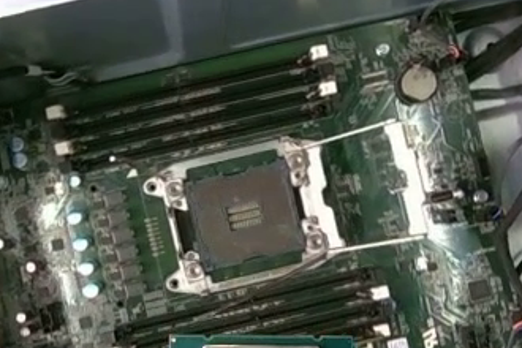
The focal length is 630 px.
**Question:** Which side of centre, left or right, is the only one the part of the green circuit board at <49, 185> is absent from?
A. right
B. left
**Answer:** A. right

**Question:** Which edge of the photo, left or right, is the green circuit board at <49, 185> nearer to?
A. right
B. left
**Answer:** B. left

